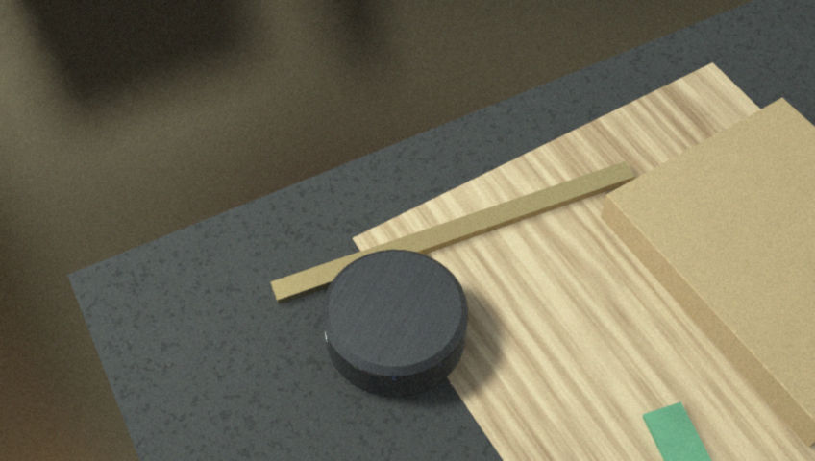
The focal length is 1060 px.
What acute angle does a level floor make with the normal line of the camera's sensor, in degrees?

56

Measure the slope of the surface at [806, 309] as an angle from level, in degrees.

0

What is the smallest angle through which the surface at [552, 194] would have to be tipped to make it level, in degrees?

0

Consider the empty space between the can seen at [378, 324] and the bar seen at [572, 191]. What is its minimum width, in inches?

0.2

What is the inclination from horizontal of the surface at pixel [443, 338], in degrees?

1

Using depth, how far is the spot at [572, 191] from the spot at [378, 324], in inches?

6.8

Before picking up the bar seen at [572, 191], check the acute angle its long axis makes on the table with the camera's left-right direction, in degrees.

22

